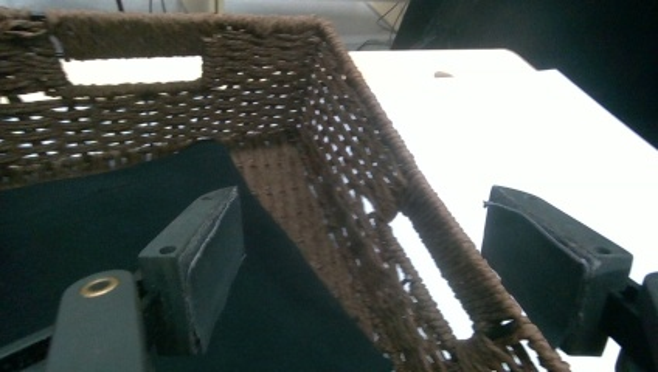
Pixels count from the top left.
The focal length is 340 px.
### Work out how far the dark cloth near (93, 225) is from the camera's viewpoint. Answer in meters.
0.229 m, roughly.

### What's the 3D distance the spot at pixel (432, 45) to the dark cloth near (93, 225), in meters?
About 1.600 m apart.

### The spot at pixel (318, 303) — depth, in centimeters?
Depth: 22.3 cm.

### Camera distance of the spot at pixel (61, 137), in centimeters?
The spot at pixel (61, 137) sits about 23.3 cm away.

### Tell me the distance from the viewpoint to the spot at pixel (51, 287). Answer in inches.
The spot at pixel (51, 287) sits about 8.0 in away.

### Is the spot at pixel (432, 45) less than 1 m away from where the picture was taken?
no

